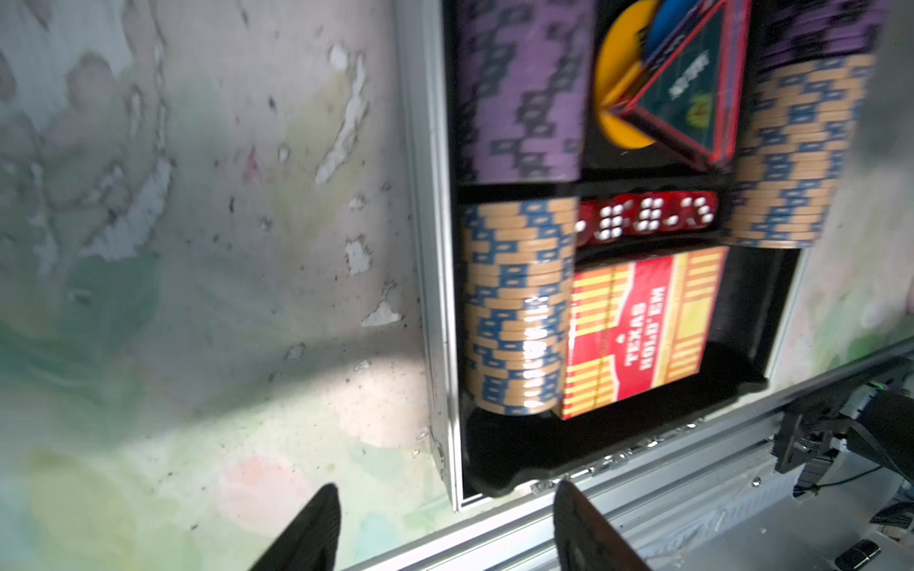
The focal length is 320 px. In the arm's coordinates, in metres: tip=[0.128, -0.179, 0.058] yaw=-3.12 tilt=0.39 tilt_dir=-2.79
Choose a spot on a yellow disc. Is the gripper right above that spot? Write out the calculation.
Yellow disc: at (620, 52)
Spot straight below the gripper: (409, 378)
Gap right in the picture ≈ 0.075 m
Gap up in the picture ≈ 0.115 m
Picture right, in the arm's axes = (cos(yaw), sin(yaw)) = (cos(-3.12), sin(-3.12)) = (-1.000, -0.022)
Picture up, in the arm's axes = (-sin(yaw), cos(yaw)) = (0.022, -1.000)
Move = gap right × picture right + gap up × picture up = 0.075 × (-1.000, -0.022) + 0.115 × (0.022, -1.000) = (-0.072, -0.117) m
Goal = tip + move = (0.128, -0.179) + (-0.072, -0.117) = (0.056, -0.296) m
Length of the move = √((-0.072)² + (-0.117)²) = 0.137 m
Lined up (within 0.02 m)? 0.137 ≥ 0.02, so no
